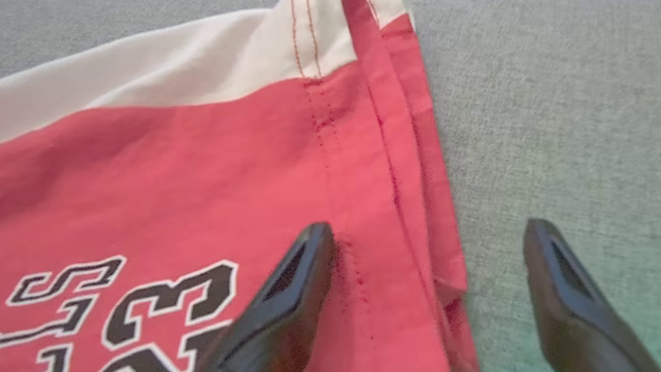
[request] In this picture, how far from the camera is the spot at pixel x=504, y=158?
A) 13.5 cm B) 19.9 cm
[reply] A) 13.5 cm
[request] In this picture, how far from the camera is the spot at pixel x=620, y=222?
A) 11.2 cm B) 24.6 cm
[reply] A) 11.2 cm
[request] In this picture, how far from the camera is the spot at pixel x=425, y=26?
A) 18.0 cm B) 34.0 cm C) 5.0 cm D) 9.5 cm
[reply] A) 18.0 cm
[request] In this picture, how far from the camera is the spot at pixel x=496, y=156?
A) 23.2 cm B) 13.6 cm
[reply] B) 13.6 cm
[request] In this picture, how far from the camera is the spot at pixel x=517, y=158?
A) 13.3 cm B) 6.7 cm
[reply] A) 13.3 cm
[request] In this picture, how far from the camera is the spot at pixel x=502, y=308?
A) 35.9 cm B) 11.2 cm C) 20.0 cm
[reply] B) 11.2 cm
